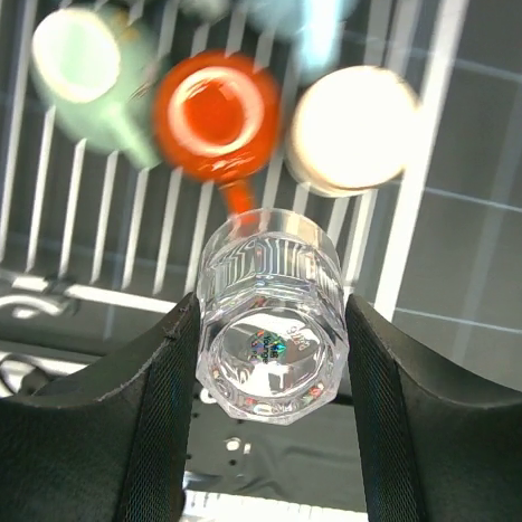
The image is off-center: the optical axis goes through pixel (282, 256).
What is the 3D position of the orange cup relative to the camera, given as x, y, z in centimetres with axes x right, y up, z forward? [-3.9, 8.8, 26.0]
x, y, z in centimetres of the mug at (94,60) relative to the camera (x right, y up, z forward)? [-10.9, 11.3, 25.1]
